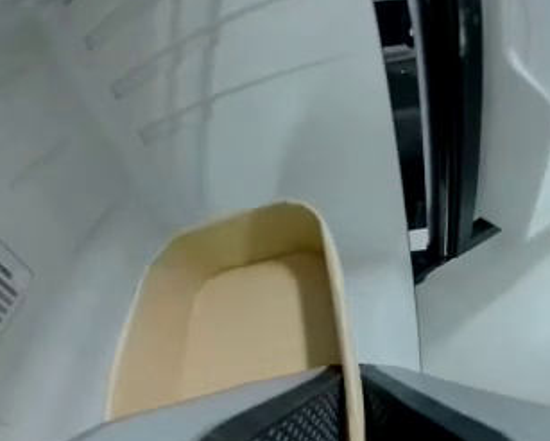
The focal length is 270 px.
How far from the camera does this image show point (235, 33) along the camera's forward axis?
14.6 centimetres

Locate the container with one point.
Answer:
(224, 332)

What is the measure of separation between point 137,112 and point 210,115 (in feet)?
0.198

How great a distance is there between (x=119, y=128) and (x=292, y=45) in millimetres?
150

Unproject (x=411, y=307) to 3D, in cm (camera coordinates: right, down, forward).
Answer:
(11.0, 7.4, 19.7)

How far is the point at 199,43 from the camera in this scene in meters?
0.155

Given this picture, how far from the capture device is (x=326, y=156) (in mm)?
188

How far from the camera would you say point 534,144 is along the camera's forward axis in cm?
11.8

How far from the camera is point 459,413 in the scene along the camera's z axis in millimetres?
54

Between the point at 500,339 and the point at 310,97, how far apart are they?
26.6 centimetres

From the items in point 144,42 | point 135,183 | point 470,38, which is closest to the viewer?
point 470,38

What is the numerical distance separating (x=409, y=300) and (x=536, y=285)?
14.7 cm

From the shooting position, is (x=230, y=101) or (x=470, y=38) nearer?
(x=470, y=38)

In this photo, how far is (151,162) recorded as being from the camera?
22.7 centimetres

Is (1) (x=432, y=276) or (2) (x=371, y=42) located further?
(1) (x=432, y=276)

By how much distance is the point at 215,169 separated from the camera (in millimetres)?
220

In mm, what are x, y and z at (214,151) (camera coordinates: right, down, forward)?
(-47, -52, 208)

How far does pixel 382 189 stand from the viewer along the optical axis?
191 mm
